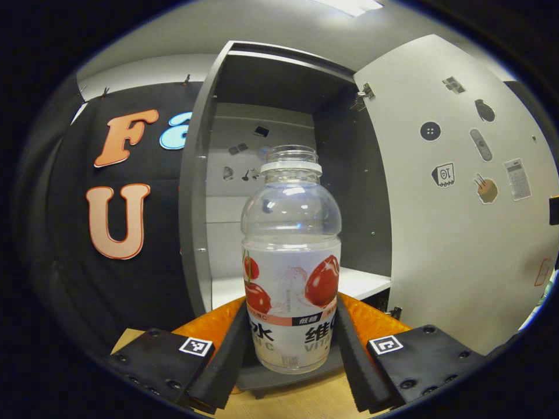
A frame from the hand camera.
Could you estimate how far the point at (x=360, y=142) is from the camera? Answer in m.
about 0.413 m
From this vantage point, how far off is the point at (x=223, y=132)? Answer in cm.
about 51.8 cm
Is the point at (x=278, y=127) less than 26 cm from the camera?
nope
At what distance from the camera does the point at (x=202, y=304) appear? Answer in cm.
about 17.1 cm
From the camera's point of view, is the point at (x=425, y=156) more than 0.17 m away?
yep
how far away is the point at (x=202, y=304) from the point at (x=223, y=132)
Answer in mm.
about 529 mm
